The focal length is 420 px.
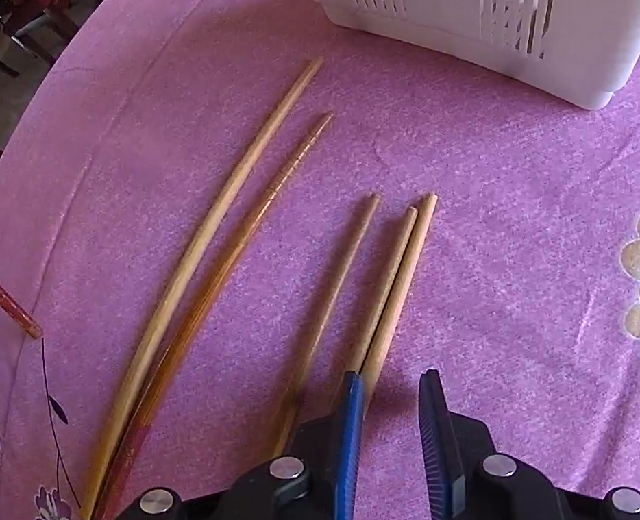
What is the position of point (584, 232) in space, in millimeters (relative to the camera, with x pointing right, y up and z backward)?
(87, 10, -121)

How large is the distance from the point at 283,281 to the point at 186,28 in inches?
6.84

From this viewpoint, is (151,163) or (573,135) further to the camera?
(151,163)

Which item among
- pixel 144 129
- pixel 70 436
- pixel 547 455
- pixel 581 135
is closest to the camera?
pixel 547 455

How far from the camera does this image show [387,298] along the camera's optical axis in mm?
137

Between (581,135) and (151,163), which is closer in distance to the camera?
(581,135)

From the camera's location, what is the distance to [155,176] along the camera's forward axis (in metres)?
0.188

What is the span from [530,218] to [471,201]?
0.069ft

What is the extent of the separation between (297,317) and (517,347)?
75 millimetres

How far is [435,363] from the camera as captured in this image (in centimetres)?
12.8

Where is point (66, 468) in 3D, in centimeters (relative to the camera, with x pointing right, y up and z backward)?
(-13.6, -10.2, -16.9)

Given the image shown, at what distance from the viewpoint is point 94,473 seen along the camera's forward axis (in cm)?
16.0

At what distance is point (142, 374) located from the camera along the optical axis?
161mm

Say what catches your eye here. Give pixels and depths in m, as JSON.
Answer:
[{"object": "tablecloth", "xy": [525, 260], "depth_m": 0.126}]

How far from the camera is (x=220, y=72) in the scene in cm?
19.3

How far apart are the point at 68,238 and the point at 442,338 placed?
0.641 feet

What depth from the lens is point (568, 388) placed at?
11.1 cm

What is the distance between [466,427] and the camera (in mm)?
87
